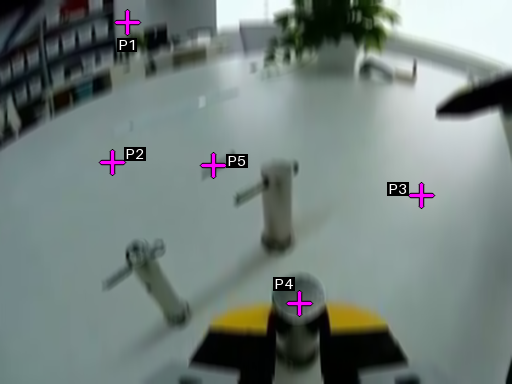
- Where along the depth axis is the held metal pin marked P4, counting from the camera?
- approximately 89 millimetres
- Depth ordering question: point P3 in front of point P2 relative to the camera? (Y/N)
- Y
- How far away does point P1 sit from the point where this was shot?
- approximately 3823 millimetres
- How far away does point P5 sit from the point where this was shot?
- approximately 297 millimetres
